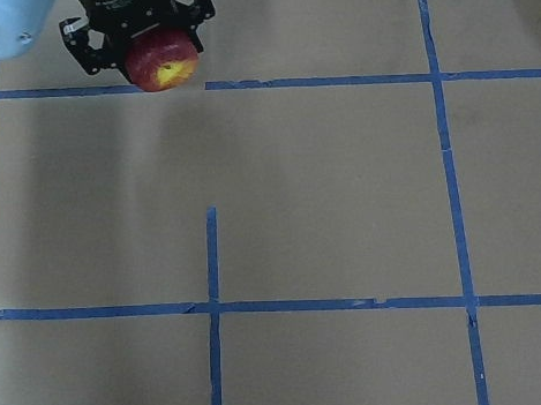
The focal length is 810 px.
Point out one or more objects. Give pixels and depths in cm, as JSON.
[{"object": "red yellow apple", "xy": [162, 59], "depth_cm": 77.3}]
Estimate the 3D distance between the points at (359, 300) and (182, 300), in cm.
17.2
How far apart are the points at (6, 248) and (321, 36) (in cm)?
41.0
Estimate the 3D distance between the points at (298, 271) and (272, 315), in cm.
5.0
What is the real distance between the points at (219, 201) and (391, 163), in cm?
18.3
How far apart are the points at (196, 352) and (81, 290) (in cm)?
12.9
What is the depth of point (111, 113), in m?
0.873
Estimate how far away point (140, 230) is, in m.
0.825
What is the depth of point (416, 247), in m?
0.799
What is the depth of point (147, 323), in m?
0.777
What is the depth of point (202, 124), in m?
0.867
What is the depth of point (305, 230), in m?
0.811
